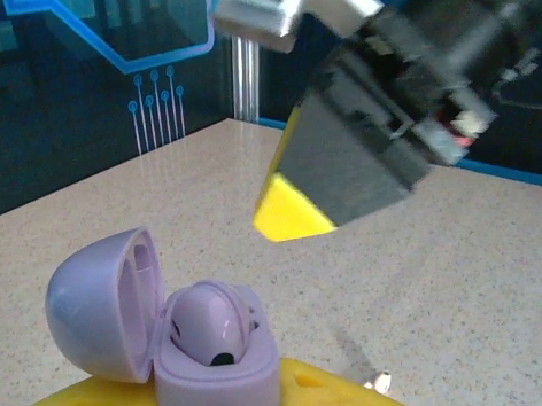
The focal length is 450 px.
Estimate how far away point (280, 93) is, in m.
0.895
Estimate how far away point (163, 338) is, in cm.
7.2
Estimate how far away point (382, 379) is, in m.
0.331
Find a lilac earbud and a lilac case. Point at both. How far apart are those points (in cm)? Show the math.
Lilac earbud: pixel (210, 314), depth ≈ 6.8 cm
Lilac case: pixel (108, 309), depth ≈ 6.2 cm
Gap in the image plane ≈ 1.4 cm
Depth gap = 6.8 - 6.2 = 0.6 cm
Distance = √(gap in the image plane² + depth gap²) = √(1.4² + 0.6²) = 1.5 cm
